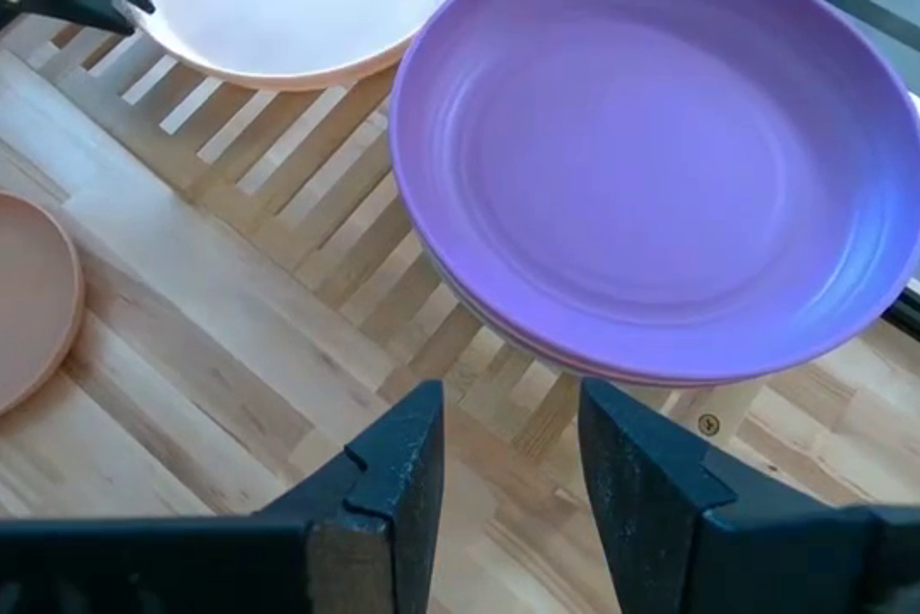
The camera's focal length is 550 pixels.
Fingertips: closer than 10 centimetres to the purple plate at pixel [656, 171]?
no
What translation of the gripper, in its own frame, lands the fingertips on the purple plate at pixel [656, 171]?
6.8 centimetres to the right, 2.9 centimetres up and 13.2 centimetres forward
